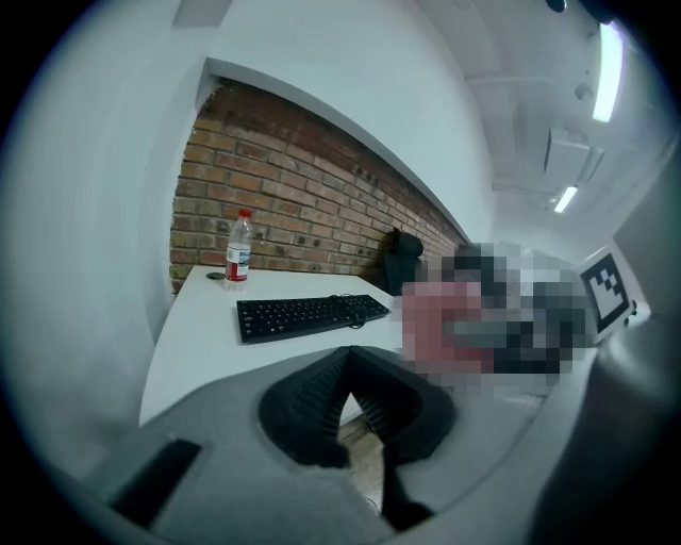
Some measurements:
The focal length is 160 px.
In this picture, how far from the camera is the point at column 253, row 323?
=> 11.1 in.
Which is closest to the camera between the point at column 296, row 267 and the point at column 467, row 178?
=> The point at column 296, row 267.
Depth to the point at column 331, row 125, please.
=> 22.6 in.
The point at column 275, row 212 or the point at column 303, row 370, farther from camera?
=> The point at column 275, row 212.
is the camera less than 7 in away from the point at column 346, row 374
Answer yes or no.
=> Yes.
How far is the point at column 467, row 178 located from the point at column 331, row 125?
=> 60.8 in.
